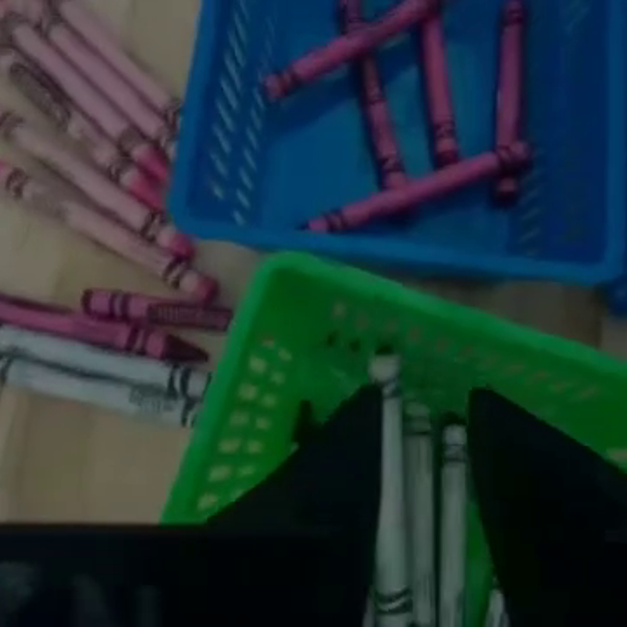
1. How distant is the green tray at (338,305) from the gripper fingertips? No need to be exact. Reply in plain English.
2 inches away.
